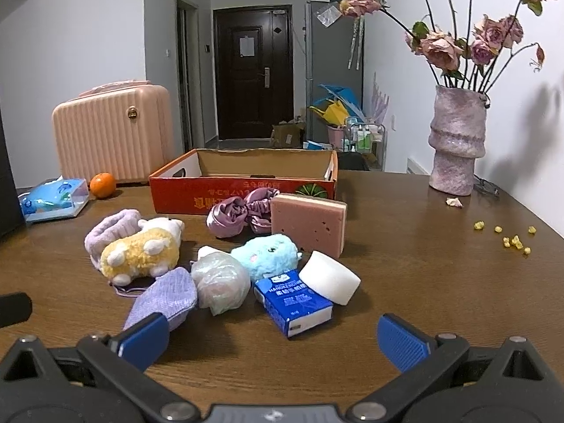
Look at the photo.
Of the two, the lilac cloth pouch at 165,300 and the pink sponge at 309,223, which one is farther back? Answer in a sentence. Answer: Of the two, the lilac cloth pouch at 165,300 and the pink sponge at 309,223, the farther is the pink sponge.
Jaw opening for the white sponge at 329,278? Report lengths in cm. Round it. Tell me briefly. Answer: The white sponge at 329,278 is roughly 4 cm across.
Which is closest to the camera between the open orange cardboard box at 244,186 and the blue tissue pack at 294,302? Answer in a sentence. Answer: The nearer to the camera, of the open orange cardboard box at 244,186 and the blue tissue pack at 294,302, is the blue tissue pack.
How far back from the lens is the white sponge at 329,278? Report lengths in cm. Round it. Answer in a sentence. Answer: The white sponge at 329,278 is at a depth of 32 cm.
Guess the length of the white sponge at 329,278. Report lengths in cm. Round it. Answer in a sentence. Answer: Judging from the image, the white sponge at 329,278 is about 6 cm long.
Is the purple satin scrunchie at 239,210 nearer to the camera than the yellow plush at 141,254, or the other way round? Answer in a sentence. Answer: Between the yellow plush at 141,254 and the purple satin scrunchie at 239,210, the lens is nearest to the yellow plush.
